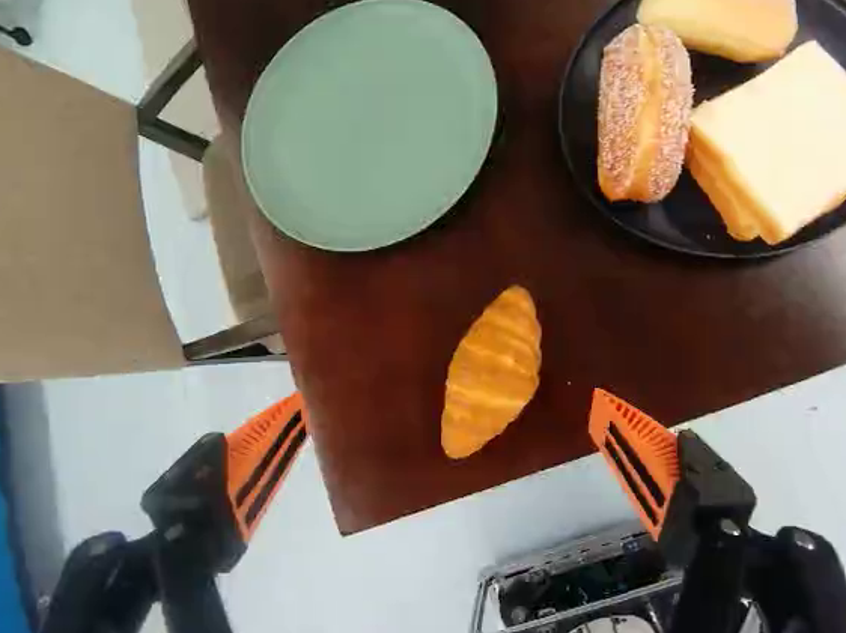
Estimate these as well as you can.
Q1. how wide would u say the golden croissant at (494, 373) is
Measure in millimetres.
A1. 67

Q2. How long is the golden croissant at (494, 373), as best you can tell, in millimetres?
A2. 143

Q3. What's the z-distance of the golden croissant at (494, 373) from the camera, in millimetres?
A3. 265

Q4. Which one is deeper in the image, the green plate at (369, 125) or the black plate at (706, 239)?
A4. green plate

